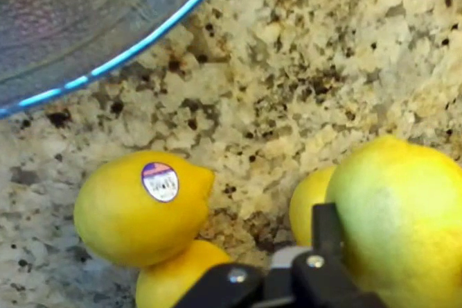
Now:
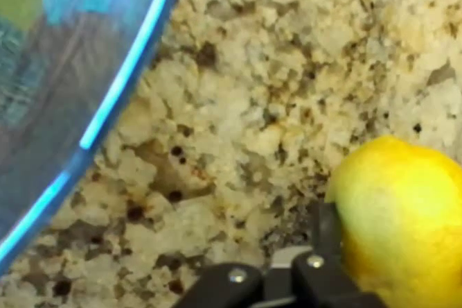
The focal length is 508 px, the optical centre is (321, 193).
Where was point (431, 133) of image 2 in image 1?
[382, 52]
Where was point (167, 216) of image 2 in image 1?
[194, 71]
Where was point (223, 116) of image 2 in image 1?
[243, 9]
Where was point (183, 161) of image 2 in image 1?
[212, 35]
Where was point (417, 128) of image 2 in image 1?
[373, 46]
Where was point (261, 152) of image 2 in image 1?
[265, 40]
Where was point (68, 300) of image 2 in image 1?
[119, 118]
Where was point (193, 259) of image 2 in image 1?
[207, 106]
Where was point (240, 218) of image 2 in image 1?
[243, 84]
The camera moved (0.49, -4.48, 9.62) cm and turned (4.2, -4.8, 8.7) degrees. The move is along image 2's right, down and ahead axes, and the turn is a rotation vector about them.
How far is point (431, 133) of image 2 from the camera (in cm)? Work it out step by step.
In image 1: (382, 52)
Lens distortion: small
Without the rotation = (382, 52) rotated by (-4.2, 4.8, -8.7) degrees = (405, 79)
Disparity in y = 79 − 133 = -54 px
Pixels from centre = 79 − 193 = -114 px
Depth = (focal length × move down − pixels from centre × move ahead) / disparity = (508 × (-4.48) − (-114) × 9.62) / (-54) = (-2275.84 − (-1096.68)) / (-54) = -1179.16 / (-54) = 21.8 cm
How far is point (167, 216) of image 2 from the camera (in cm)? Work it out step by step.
In image 1: (194, 71)
Lens distortion: small
Without the rotation = (194, 71) rotated by (-4.2, 4.8, -8.7) degrees = (226, 128)
Disparity in y = 128 − 216 = -88 px
Pixels from centre = 128 − 193 = -65 px
Depth = (focal length × move down − pixels from centre × move ahead) / disparity = (508 × (-4.48) − (-65) × 9.62) / (-88) = (-2275.84 − (-625.3)) / (-88) = -1650.54 / (-88) = 18.8 cm
